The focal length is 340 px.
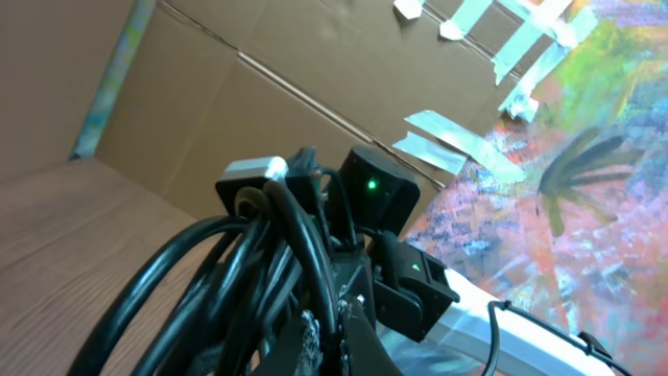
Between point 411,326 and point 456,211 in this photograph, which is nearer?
point 411,326

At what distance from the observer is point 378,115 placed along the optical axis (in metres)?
0.81

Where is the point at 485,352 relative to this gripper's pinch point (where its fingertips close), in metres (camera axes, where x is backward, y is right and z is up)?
(-0.222, 0.143, -0.121)

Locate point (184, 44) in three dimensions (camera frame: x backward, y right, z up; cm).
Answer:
(-79.2, -35.4, 33.8)

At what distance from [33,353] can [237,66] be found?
2.104ft

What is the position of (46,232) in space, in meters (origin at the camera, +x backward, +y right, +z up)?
(-0.632, -0.543, -0.083)

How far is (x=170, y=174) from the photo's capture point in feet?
2.94

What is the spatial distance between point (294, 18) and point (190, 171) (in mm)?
465

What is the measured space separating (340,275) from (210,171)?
769mm

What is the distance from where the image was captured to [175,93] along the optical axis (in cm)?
83.0

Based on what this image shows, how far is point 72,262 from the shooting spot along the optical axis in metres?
0.61

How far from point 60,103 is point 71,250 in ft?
1.01

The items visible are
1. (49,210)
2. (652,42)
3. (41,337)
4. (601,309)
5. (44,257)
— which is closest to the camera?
(41,337)

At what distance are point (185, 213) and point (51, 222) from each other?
30.2cm

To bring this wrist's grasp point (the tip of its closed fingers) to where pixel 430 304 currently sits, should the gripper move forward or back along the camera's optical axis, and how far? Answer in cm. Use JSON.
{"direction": "forward", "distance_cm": 19.5}

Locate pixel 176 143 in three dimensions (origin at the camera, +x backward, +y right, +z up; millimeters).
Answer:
(-869, -406, 115)

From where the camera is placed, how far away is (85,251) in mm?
644

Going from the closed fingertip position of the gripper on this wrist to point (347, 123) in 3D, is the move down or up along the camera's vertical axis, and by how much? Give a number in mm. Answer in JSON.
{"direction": "up", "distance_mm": 190}

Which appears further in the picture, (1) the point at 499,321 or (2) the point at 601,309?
(2) the point at 601,309

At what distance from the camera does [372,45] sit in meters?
0.76

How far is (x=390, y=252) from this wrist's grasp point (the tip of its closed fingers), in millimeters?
207

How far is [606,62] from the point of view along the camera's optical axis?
0.75 metres

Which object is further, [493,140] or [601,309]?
[601,309]

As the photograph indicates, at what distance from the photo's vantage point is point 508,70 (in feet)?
2.50

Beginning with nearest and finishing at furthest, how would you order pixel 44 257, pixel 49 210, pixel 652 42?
pixel 44 257 → pixel 49 210 → pixel 652 42

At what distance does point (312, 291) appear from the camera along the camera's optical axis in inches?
3.30

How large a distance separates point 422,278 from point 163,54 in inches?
31.84
